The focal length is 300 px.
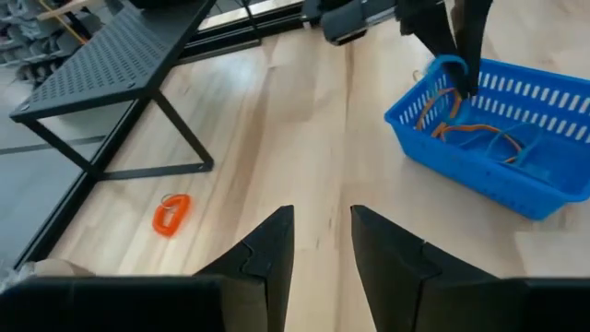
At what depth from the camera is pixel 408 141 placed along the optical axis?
0.286 metres

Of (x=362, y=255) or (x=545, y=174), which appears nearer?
(x=362, y=255)

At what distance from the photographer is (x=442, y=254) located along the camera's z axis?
0.223 feet

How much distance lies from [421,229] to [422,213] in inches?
0.62

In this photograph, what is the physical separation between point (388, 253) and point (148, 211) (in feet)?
1.243

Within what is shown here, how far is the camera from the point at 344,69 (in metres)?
0.442

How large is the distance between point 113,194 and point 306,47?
386mm

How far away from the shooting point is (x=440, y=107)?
1.038 feet

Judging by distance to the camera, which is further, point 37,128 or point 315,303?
point 37,128

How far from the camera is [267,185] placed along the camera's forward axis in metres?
0.347

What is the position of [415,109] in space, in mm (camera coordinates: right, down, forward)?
(119, -60, 300)

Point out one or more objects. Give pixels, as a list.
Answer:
- blue rubber band (445, 68)

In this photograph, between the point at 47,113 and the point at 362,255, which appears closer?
the point at 362,255

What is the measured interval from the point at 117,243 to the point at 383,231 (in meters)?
0.381

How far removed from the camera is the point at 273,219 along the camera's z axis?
0.304ft

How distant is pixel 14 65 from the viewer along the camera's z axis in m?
2.507

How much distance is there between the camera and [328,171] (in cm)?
33.2

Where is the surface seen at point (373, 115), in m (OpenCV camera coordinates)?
(0.093, -0.065, 0.363)
